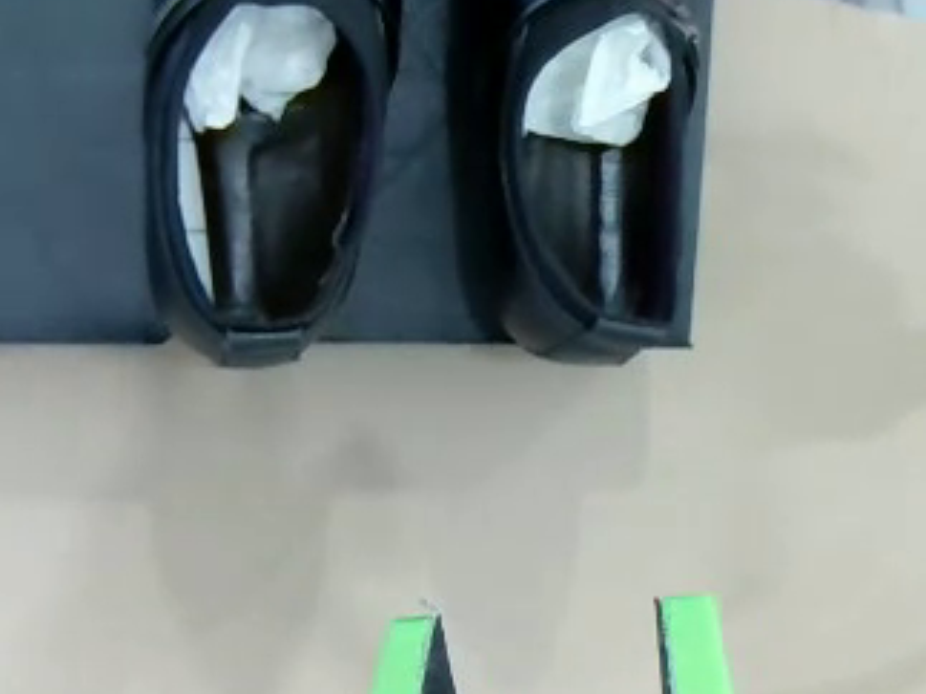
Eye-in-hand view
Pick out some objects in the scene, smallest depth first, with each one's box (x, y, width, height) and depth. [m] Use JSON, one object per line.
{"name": "white tissue paper", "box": [183, 6, 152, 126], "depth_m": 0.330}
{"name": "white tissue paper", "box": [525, 14, 146, 132], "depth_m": 0.345}

